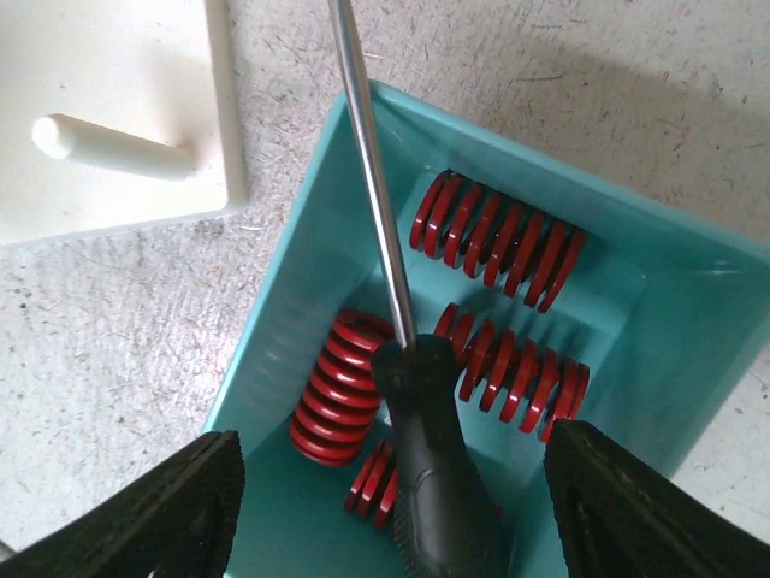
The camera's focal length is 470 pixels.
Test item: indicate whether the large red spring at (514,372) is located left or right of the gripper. right
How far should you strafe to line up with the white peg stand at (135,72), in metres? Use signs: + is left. 0.110
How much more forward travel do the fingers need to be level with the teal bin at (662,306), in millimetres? 52
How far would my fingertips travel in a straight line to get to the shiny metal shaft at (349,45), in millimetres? 90
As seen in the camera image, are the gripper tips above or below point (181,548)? Above.
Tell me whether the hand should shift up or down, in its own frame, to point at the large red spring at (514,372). down
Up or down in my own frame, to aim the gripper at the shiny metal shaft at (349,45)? up
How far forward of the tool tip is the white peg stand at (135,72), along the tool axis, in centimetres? 14.7
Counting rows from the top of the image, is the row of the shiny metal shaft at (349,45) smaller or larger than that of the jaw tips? Smaller.
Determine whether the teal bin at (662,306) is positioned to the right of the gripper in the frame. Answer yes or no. Yes.
